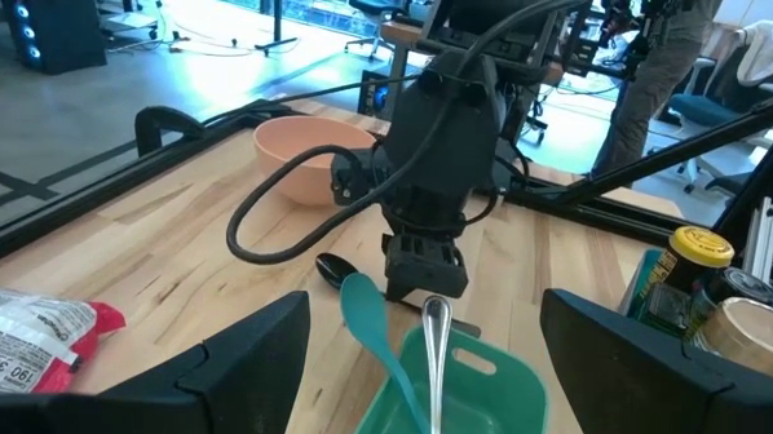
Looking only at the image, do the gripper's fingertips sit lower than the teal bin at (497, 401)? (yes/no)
No
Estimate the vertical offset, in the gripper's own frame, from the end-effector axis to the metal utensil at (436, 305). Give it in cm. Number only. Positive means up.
-10.0
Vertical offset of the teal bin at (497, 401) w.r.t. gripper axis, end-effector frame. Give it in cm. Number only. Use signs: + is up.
-16.2
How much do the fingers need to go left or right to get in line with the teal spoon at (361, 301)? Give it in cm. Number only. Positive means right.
-3.5
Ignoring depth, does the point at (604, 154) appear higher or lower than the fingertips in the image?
Higher
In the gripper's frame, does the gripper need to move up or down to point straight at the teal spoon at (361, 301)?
down
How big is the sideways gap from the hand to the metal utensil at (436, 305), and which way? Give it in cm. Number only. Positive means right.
2.0
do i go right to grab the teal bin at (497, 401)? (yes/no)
Yes
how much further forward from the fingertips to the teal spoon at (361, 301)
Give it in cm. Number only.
17.8
